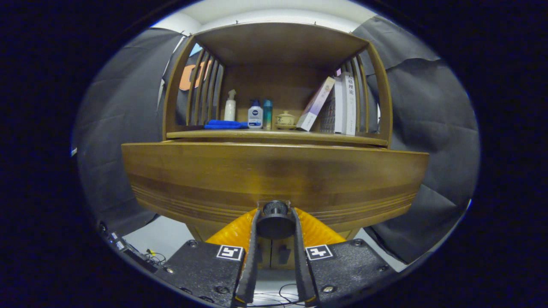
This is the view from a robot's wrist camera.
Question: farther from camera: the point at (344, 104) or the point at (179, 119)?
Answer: Comparing the point at (179, 119) and the point at (344, 104), the more distant object is the point at (179, 119).

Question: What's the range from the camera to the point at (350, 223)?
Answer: The camera's distance to the point at (350, 223) comes out to 15.7 cm.

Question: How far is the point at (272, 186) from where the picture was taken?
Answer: The camera is separated from the point at (272, 186) by 14.2 cm.

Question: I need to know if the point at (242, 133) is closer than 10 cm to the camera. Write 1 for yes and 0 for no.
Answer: 0

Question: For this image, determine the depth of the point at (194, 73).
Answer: From the lens, the point at (194, 73) is about 29.5 cm away.

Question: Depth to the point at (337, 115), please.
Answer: The camera is separated from the point at (337, 115) by 41.8 cm.

